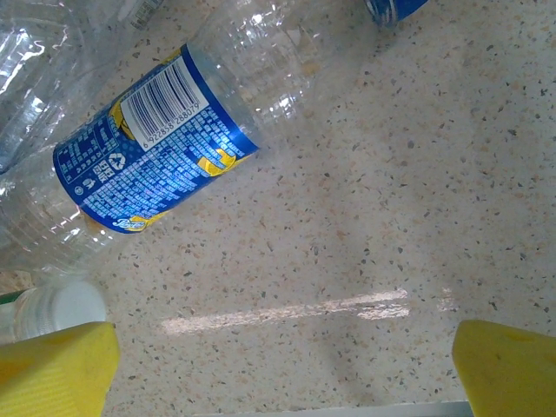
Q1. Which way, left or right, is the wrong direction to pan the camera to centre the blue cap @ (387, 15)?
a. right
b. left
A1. b

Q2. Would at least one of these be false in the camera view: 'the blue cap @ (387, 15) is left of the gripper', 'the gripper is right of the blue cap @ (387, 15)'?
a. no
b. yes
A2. b

